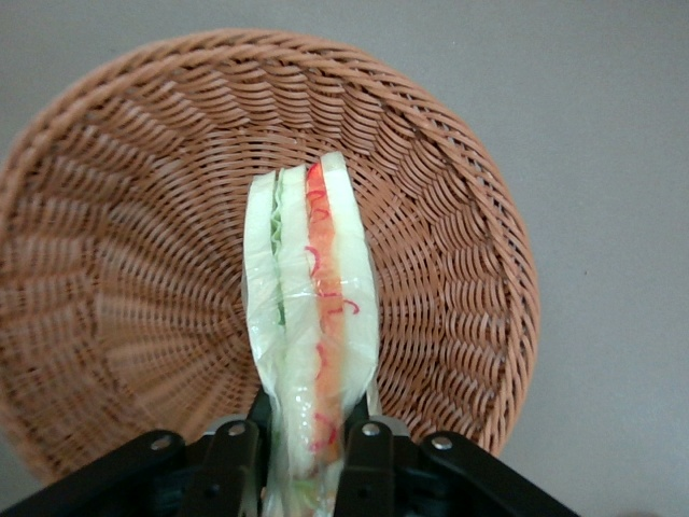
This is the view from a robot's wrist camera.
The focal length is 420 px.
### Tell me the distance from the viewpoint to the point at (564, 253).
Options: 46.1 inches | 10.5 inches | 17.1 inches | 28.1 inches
10.5 inches

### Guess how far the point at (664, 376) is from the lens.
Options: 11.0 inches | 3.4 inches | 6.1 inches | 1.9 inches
11.0 inches

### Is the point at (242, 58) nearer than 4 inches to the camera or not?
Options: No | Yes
No

